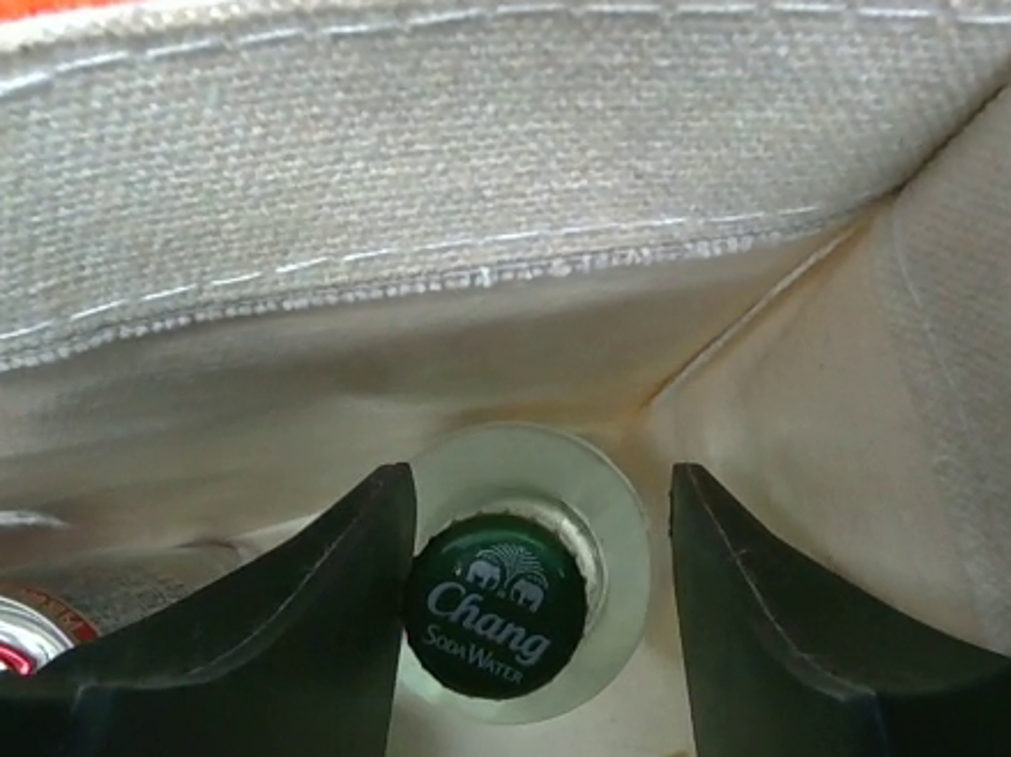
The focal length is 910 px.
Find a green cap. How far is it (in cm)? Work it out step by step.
Pixel: (496, 587)
Opposite edges: (495, 514), (495, 698)
Size in pixels = 698 − 514 = 184 px
Actual size ≈ 2.6 cm
Distance from the camera = focal length × actual size / size in pixels = 910 × 2.6 / 184 = 12.9 cm
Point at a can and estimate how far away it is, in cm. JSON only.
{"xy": [14, 622], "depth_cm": 16.2}
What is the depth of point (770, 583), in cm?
9.3
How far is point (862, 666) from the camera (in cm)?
6.9
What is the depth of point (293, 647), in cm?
8.6
